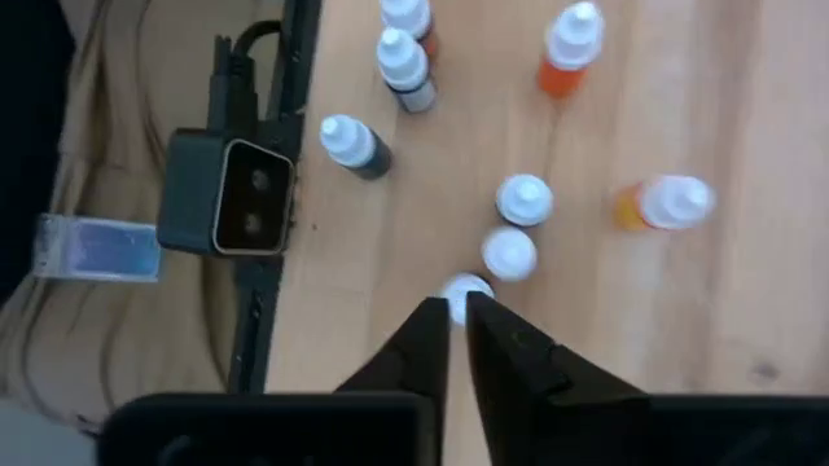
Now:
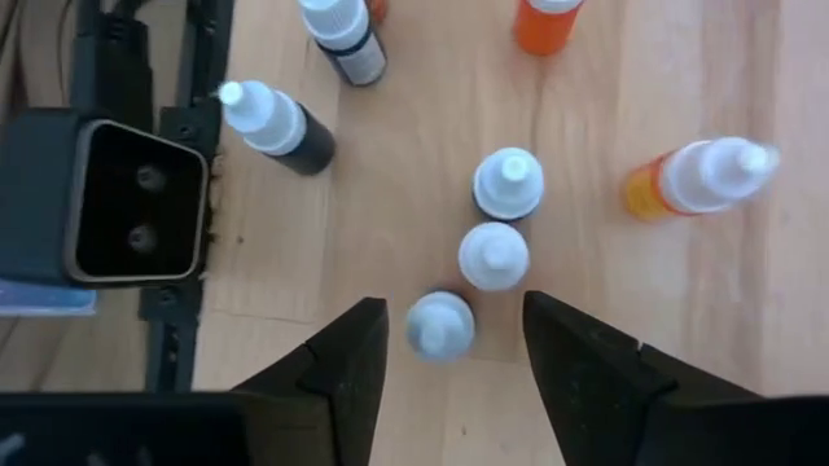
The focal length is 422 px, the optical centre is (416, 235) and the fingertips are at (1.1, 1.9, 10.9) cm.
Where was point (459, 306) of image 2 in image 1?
[482, 286]
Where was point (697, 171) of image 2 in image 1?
[661, 199]
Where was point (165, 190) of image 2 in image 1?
[267, 188]
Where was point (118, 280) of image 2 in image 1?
[238, 253]
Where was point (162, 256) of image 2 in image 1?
[261, 237]
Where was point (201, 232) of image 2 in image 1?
[287, 220]
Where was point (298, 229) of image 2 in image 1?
[360, 221]
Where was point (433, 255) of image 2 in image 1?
[463, 246]
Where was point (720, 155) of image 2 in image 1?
[676, 190]
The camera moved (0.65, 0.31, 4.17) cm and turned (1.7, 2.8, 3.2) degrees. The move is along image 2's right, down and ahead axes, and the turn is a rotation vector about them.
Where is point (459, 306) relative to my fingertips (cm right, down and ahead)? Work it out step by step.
Same point in image 1: (482, 286)
Lens distortion: small, but the point shifts too little to triangulate reliably
Depth by eye ≈ 10.5 cm
Right of the camera = (x − centre x) × depth / focal length = (459 − 416) × 10.5 / 422 = 1.1 cm
Down from the camera = (y − centre y) × depth / focal length = (306 − 235) × 10.5 / 422 = 1.8 cm
From the fingertips = (right, down, depth) − fingertips = (1.1, 1.8, 10.5) − (1.1, 1.9, 10.9) = (0.0, -0.1, -0.4) cm
Between the fingers? yes
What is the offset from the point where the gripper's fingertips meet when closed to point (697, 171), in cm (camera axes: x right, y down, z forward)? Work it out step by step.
Same point in image 1: (661, 199)
Lens distortion: small
Without the rotation = (661, 199) rotated by (-1.7, -2.8, -3.2) degrees = (632, 200)
Parallax in x = 632 − 697 = -65 px
Pixels from centre = 632 − 416 = 216 px
Depth = (focal length × move right − pixels from centre × move ahead) / parallax = (422 × 0.65 − 216 × 4.17) / (-65) = (274.3 − 900.72) / (-65) = -626.42 / (-65) = 9.6 cm
Right of the camera = (x − centre x) × depth / focal length = (697 − 416) × 9.6 / 422 = 6.4 cm
Down from the camera = (y − centre y) × depth / focal length = (171 − 235) × 9.6 / 422 = -1.5 cm
From the fingertips = (right, down, depth) − fingertips = (6.4, -1.5, 9.6) − (1.1, 1.9, 10.9) = (5.3, -3.4, -1.3) cm
Between the fingers? no
